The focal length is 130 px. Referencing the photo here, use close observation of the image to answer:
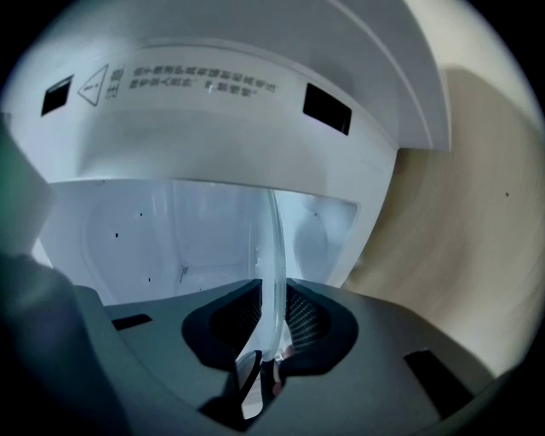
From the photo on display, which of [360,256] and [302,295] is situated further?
[360,256]

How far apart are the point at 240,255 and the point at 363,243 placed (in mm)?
328

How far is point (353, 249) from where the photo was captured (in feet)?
0.250

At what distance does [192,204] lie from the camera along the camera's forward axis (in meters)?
0.268

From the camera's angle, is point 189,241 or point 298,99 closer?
point 298,99

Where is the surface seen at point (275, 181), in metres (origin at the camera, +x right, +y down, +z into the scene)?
(0.001, -0.011, 0.041)

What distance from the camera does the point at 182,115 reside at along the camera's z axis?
0.024m

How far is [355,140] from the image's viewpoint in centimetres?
4.3

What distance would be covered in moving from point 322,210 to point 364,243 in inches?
1.50

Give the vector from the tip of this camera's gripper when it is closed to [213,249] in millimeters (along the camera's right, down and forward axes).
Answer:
(-151, 35, 220)

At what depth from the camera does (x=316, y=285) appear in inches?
3.47

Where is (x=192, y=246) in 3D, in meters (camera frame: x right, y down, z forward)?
(-0.206, 0.079, 0.303)

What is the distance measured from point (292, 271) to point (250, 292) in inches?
2.17

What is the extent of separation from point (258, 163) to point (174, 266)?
0.361m

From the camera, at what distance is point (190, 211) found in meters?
0.272

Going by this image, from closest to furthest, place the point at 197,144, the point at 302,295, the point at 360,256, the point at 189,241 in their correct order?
the point at 197,144
the point at 302,295
the point at 360,256
the point at 189,241

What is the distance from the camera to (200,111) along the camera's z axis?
0.083 ft

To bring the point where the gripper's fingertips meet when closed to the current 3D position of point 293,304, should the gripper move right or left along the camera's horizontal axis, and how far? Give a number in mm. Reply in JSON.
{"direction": "right", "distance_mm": 23}

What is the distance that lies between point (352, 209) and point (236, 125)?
6.7 centimetres

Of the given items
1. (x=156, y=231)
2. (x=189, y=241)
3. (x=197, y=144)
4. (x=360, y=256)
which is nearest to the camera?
(x=197, y=144)

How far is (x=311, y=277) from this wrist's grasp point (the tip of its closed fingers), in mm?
41

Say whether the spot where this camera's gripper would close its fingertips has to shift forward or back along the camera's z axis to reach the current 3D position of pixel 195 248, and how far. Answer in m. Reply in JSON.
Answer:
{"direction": "forward", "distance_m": 0.200}

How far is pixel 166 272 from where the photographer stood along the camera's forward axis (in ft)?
0.764

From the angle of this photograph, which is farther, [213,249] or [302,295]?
[213,249]

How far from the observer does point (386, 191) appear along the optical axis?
65 millimetres

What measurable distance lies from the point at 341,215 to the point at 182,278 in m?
0.378

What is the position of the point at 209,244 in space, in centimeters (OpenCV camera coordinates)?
(-16.6, 7.5, 31.8)
